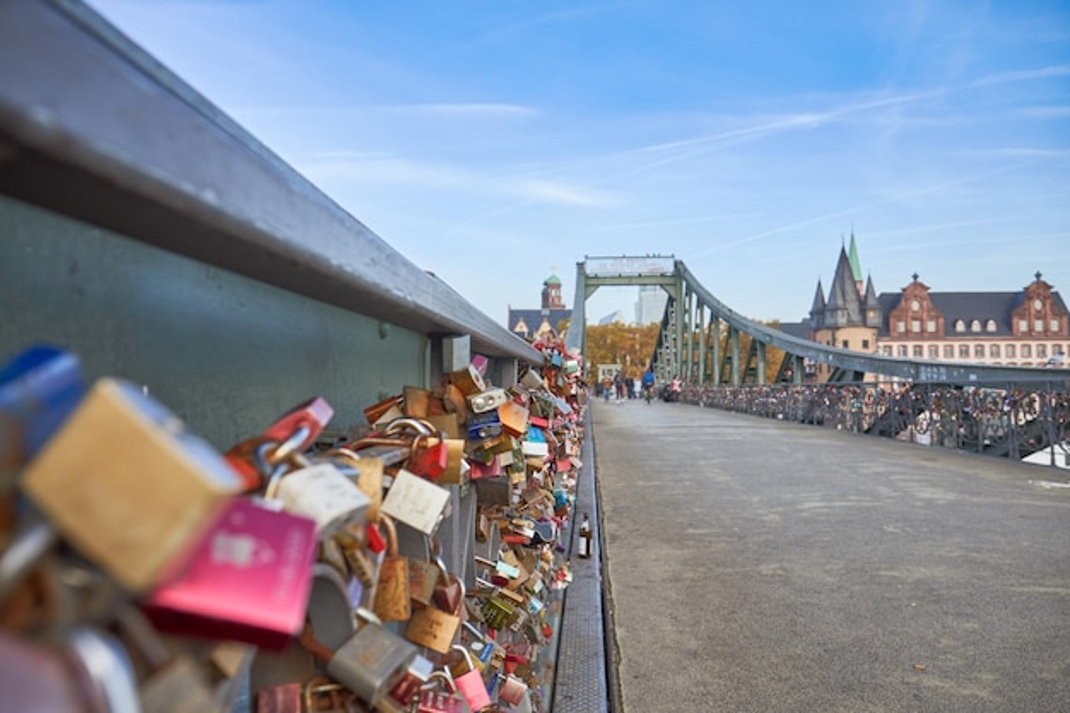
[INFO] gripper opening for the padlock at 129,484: 45 mm
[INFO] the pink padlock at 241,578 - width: 48 mm
